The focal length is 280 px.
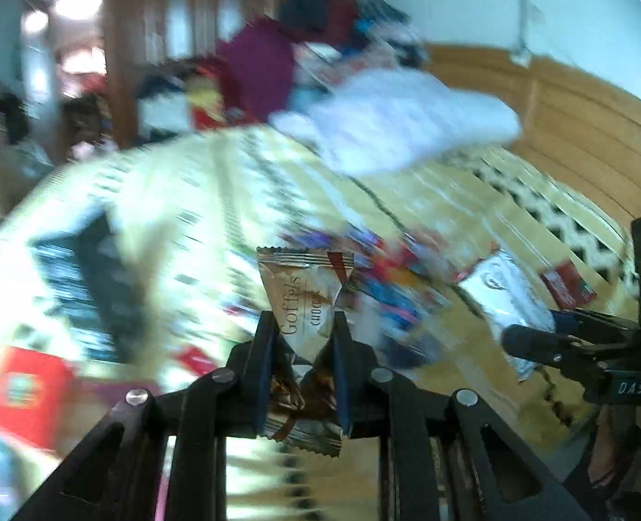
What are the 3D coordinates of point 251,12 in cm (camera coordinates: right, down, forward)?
(-42.6, -166.8, 131.1)

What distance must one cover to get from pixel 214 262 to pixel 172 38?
1.843 meters

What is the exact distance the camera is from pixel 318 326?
0.102 metres

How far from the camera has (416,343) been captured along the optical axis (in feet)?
1.119

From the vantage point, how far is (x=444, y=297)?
16.19 inches

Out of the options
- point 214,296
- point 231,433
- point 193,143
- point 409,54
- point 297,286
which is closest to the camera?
point 231,433

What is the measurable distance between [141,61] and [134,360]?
77.95 inches

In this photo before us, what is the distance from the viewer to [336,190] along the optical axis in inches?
26.57

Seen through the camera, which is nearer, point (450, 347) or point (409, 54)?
point (450, 347)

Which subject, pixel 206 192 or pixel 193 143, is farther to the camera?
pixel 193 143

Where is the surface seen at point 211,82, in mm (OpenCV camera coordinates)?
(-584, -983, 1251)

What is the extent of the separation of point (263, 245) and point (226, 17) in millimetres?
1842

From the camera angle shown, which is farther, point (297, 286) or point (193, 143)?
point (193, 143)

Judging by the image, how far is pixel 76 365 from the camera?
252mm

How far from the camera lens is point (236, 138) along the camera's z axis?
3.283 ft

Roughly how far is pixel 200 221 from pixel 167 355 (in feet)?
1.033

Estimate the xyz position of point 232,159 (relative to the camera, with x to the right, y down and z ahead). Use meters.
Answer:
(-0.275, -0.319, 0.823)

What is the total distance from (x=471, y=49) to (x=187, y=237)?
4.540ft

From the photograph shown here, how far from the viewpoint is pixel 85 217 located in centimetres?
21.6

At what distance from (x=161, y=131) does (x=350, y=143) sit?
4.175ft

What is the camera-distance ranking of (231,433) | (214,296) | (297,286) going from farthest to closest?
1. (214,296)
2. (297,286)
3. (231,433)

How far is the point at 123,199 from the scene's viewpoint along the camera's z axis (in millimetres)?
605

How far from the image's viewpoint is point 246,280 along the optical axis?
1.394 feet
